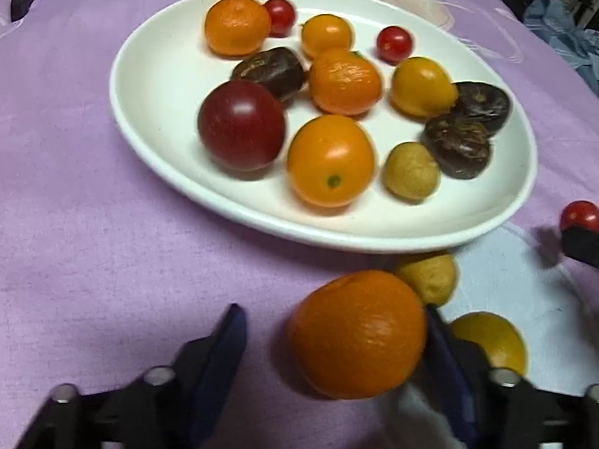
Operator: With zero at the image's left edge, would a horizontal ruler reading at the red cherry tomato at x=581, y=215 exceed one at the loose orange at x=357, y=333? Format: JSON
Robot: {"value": "yes"}
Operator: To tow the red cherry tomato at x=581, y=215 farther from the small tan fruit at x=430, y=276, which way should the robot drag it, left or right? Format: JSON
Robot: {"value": "right"}
